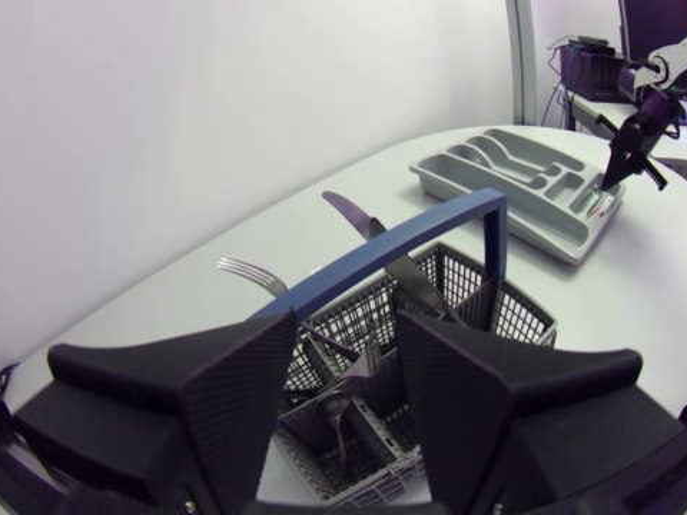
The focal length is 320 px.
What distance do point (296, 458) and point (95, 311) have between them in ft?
2.087

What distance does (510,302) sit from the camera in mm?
260

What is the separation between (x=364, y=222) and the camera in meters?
0.285

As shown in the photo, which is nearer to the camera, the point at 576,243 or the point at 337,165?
the point at 576,243

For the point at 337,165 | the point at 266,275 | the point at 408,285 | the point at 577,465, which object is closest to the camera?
the point at 577,465

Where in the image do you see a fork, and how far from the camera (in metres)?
(249, 272), 0.266 metres

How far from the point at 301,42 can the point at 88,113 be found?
0.466 metres

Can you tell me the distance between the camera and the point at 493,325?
289mm

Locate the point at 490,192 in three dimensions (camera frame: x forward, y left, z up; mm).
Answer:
(207, -102, 44)

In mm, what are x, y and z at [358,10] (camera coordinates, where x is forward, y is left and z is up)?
(614, -36, 590)

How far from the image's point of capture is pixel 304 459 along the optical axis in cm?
20.9

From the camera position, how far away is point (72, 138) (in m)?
0.406

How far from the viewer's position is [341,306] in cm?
28.7

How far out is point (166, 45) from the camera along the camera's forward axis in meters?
0.440

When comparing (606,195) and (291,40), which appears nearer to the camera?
(606,195)

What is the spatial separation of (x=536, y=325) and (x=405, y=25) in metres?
0.826

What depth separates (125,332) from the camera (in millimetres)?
482

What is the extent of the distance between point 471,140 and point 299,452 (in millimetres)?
663
